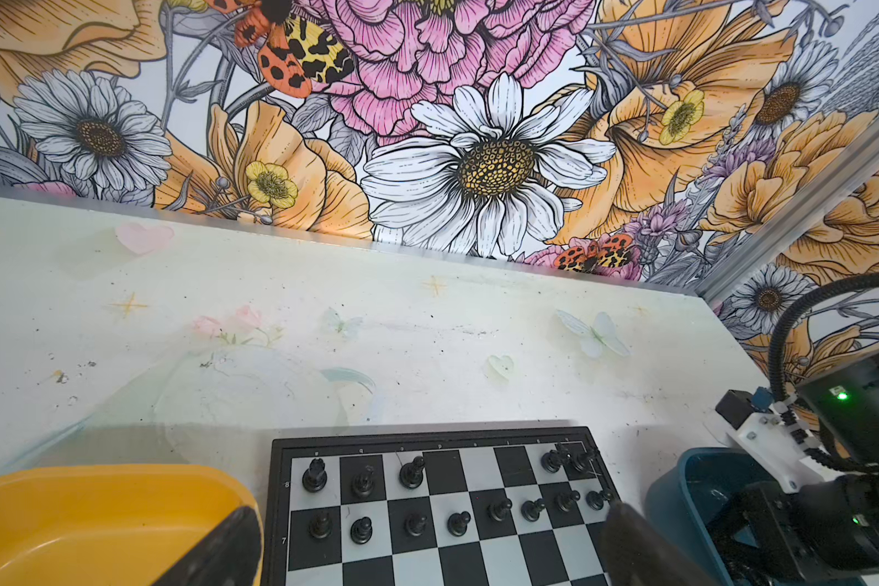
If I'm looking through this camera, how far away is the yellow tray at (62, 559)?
227 millimetres
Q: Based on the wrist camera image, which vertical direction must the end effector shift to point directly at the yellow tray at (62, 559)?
down
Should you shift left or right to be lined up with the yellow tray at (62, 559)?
left
